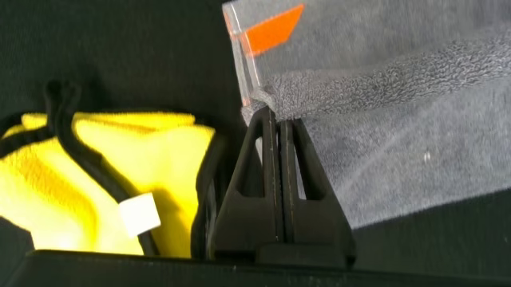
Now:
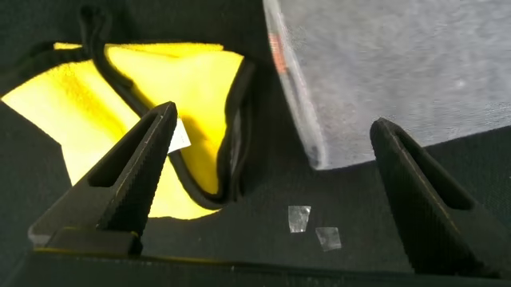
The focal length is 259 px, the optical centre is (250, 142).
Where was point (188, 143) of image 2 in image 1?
[158, 222]
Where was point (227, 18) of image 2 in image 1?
[200, 85]
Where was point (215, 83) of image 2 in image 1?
[185, 158]
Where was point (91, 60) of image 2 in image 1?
[56, 138]
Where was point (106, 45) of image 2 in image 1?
[75, 117]
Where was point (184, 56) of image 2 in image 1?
[154, 128]
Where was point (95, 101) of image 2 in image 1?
[59, 181]
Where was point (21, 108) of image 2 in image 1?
out of view
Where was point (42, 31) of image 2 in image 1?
[13, 98]
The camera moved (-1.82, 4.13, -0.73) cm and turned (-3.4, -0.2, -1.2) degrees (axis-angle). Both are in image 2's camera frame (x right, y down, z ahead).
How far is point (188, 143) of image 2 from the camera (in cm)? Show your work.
Same point in image 1: (158, 222)
Lens distortion: small
With the camera's turn undone = (158, 222) rotated by (3.4, 0.2, 1.2) degrees = (159, 203)
Parallax in y = 203 - 143 = 60 px
Pixels from centre = 203 - 142 = 61 px
Depth = (focal length * move down - pixels from centre * move ahead) / parallax = (259 * 4.13 - 61 * (-0.73)) / 60 = (1069.67 - (-44.53)) / 60 = 1114.2 / 60 = 18.6 cm
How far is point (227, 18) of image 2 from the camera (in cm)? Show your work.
Same point in image 1: (200, 85)
Lens distortion: small
With the camera's turn undone = (200, 85) rotated by (3.4, 0.2, 1.2) degrees = (202, 68)
Parallax in y = 68 - 18 = 50 px
Pixels from centre = 68 - 142 = -74 px
Depth = (focal length * move down - pixels from centre * move ahead) / parallax = (259 * 4.13 - (-74) * (-0.73)) / 50 = (1069.67 - 54.02) / 50 = 1015.65 / 50 = 20.3 cm
